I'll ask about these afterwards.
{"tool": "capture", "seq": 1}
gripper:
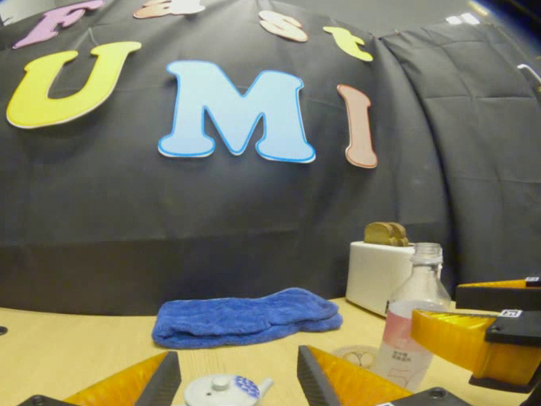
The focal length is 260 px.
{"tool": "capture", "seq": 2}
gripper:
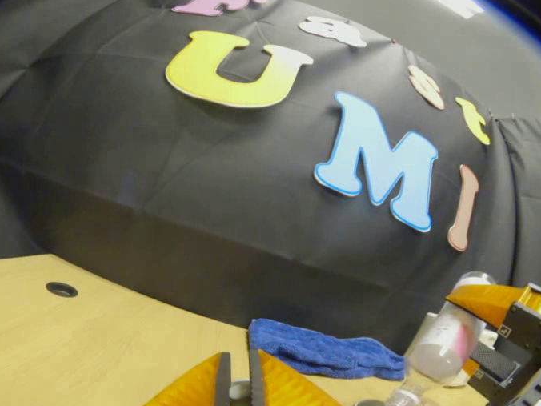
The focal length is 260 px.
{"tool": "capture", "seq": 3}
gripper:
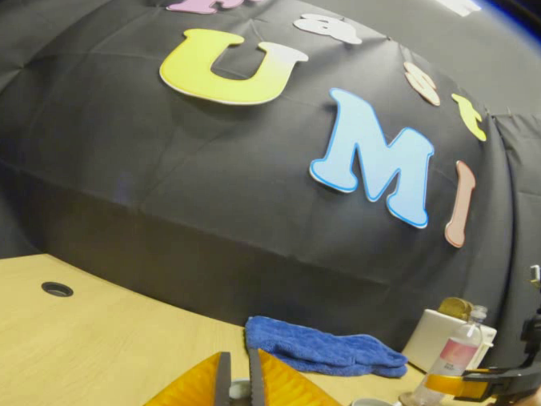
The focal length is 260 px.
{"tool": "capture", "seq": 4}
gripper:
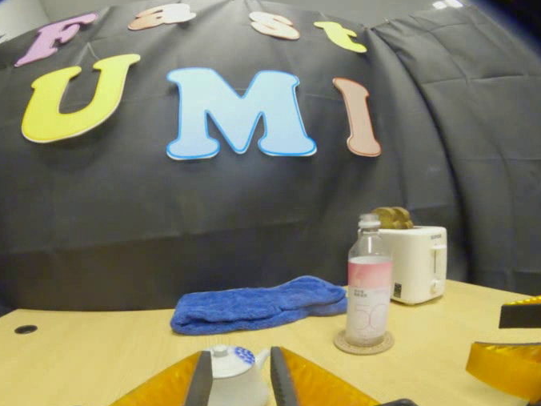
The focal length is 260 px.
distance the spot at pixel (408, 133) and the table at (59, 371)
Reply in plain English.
I'd say 113.4 centimeters.
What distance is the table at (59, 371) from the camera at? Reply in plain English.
Roughly 18.8 centimeters.
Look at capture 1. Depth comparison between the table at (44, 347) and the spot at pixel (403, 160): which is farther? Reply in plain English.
I'd go with the spot at pixel (403, 160).
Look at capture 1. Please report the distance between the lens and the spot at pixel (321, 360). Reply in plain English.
Maybe 10.9 centimeters.
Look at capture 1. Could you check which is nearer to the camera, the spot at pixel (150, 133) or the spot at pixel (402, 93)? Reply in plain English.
It looks like the spot at pixel (150, 133) is nearer.
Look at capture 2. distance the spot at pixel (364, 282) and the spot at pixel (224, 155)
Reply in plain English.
I'd say 46.4 centimeters.
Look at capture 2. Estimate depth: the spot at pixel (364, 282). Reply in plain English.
Somewhere near 56.4 centimeters.
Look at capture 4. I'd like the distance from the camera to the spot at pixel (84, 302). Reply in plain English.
Its depth is about 45.8 centimeters.
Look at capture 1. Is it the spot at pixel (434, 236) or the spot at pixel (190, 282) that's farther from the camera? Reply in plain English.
The spot at pixel (434, 236) lies farther out.
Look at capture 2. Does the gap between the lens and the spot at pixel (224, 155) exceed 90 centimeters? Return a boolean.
false
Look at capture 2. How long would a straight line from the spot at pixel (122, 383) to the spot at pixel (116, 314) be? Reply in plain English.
Estimated: 18.7 centimeters.
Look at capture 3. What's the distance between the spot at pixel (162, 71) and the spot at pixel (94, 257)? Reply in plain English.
Roughly 51.9 centimeters.
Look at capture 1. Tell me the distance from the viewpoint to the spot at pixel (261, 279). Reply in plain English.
Roughly 57.1 centimeters from the viewpoint.
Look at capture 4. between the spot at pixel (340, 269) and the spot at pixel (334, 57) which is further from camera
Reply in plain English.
The spot at pixel (334, 57), I'd say.
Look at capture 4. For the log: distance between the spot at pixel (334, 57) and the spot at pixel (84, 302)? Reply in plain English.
I'd say 117.6 centimeters.
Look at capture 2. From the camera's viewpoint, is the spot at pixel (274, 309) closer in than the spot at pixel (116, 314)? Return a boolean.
false
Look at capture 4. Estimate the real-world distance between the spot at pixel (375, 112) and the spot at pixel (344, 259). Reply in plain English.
Roughly 57.2 centimeters.
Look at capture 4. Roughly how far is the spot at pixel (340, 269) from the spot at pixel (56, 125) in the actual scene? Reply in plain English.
Straight line: 89.5 centimeters.
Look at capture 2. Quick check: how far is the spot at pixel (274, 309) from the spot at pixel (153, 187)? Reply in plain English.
Approximately 39.6 centimeters.
